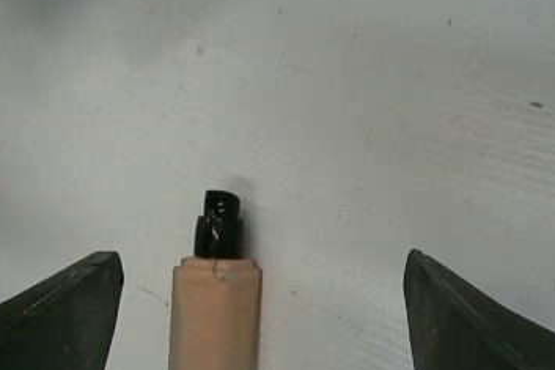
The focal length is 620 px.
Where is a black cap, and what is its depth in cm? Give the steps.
Location: (219, 236)
Opposite edges: (218, 191), (218, 259)
Size in pixels = 259 - 191 = 68 px
True size ≈ 3.1 cm
Depth = focal length * true size / size in pixels = 620 * 3.1 / 68 = 28.3 cm
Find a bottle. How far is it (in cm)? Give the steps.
Location: (216, 284)
Opposite edges: (171, 301), (259, 305)
Size in pixels = sqrt((259 - 171)^2 + (305 - 301)^2) = 88 px
True size ≈ 4.0 cm
Depth = focal length * true size / size in pixels = 620 * 4.0 / 88 = 28.2 cm
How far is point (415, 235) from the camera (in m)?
0.268
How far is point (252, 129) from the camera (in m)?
0.304
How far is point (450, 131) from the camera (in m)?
0.264
